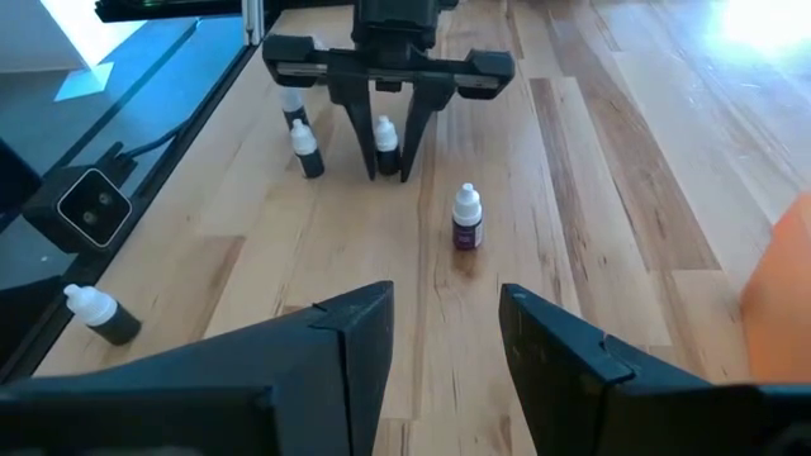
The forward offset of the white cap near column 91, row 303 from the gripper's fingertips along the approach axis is 9.7 centimeters.
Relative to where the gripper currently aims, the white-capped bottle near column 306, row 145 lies 9.3 centimeters left and 0.6 centimeters up.
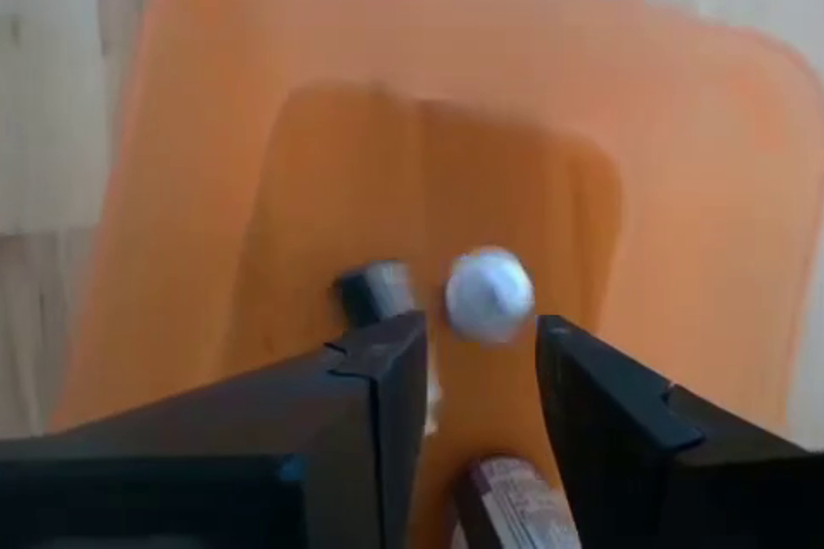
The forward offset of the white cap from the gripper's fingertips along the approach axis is 4.6 centimeters.
